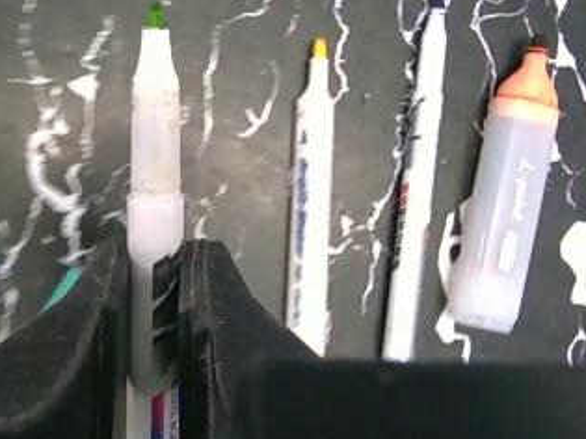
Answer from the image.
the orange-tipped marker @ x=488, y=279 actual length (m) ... 0.102
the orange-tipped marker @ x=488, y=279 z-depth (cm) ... 24.6
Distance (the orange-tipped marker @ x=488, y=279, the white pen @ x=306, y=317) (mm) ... 63
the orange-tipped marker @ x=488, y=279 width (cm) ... 2.2
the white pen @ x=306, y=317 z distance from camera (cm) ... 24.1
